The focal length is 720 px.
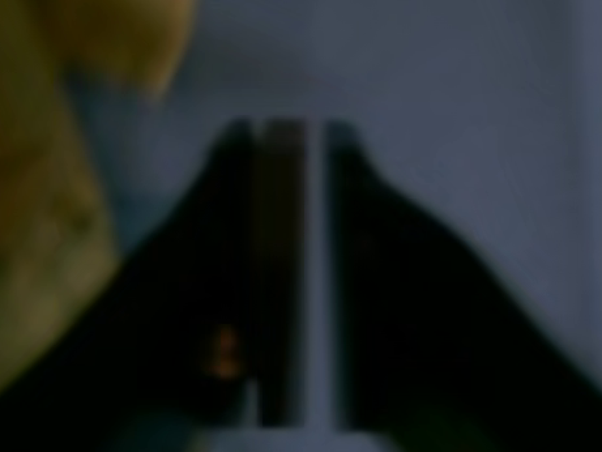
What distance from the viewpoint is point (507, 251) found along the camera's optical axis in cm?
17.1

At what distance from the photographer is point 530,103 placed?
0.169 m

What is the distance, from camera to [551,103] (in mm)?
168

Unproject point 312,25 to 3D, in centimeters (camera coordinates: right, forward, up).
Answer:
(0.3, 17.5, 4.9)

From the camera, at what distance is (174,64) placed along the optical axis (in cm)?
18.1

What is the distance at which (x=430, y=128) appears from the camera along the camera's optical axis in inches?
6.78

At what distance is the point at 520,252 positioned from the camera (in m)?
0.170

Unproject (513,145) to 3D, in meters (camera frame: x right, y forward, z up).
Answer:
(0.051, 0.170, 0.019)

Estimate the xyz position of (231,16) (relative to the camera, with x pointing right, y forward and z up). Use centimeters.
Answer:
(-1.7, 17.8, 5.2)

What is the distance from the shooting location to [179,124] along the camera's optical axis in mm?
182

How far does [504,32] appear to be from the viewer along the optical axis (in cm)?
16.9

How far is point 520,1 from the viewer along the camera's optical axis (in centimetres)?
16.8
